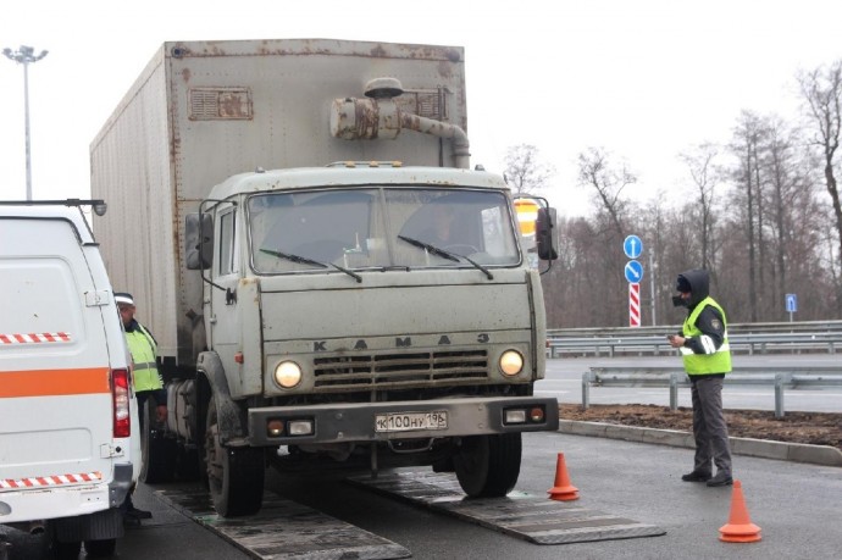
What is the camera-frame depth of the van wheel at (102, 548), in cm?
872.7
